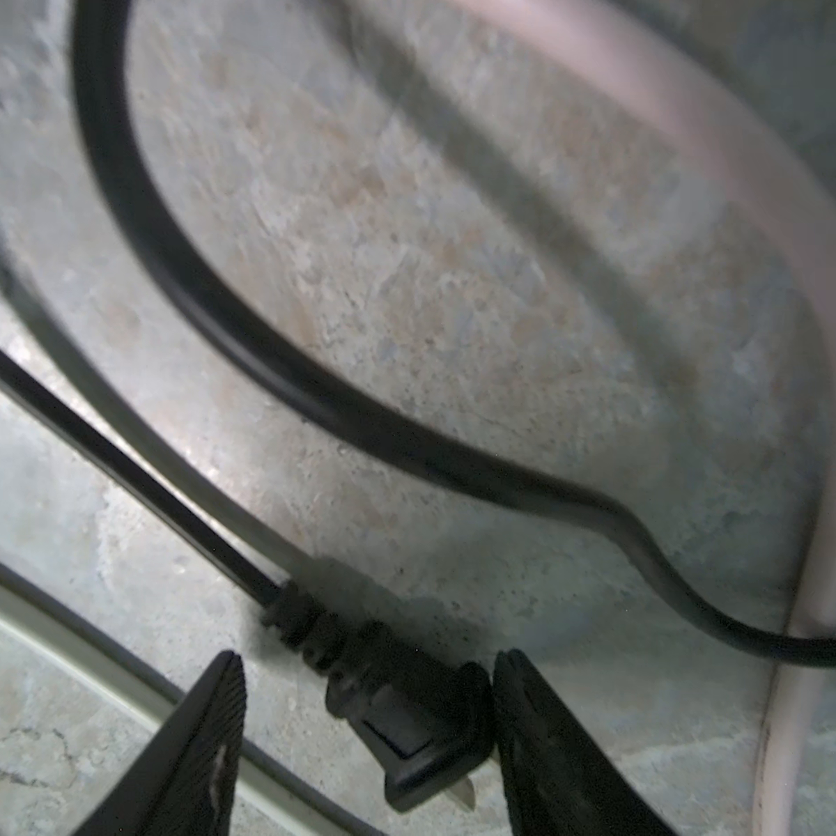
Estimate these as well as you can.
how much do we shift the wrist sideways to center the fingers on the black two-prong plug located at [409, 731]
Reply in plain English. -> 0.4 inches to the right, approximately.
